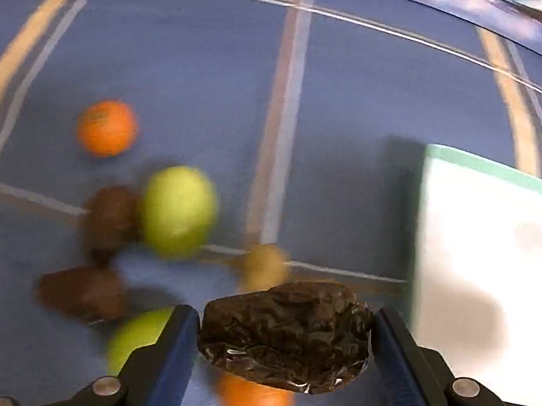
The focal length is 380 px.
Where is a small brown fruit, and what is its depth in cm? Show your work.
Position in the image: (266, 266)
Endpoints: (243, 267), (288, 267)
Apparent size = 288 - 243 = 45 px
Actual size ~ 2.4 cm
Distance = focal length * actual size / apparent size = 380 * 2.4 / 45 = 20.3 cm
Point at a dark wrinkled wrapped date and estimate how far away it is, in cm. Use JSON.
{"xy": [285, 335], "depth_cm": 10.7}
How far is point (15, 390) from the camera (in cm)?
16.0
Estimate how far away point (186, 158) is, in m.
0.23
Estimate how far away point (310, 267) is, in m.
0.22
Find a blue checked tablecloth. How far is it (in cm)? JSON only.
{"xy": [337, 74], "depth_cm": 27.4}
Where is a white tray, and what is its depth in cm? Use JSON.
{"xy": [523, 272], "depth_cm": 23.5}
